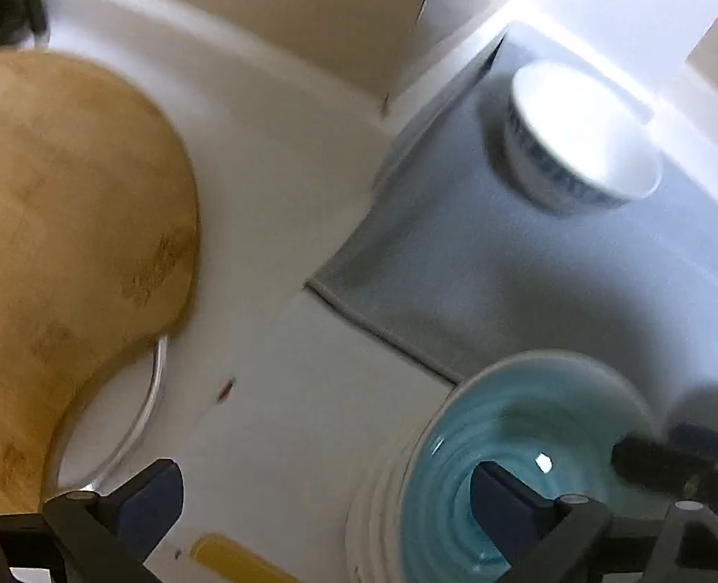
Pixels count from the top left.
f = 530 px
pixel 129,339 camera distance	22.9 centimeters
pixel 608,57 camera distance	38.2 centimeters
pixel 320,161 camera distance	31.5 centimeters
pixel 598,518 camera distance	8.8 centimeters
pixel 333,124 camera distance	29.0 centimeters
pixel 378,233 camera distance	29.9 centimeters
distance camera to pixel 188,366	24.4 centimeters
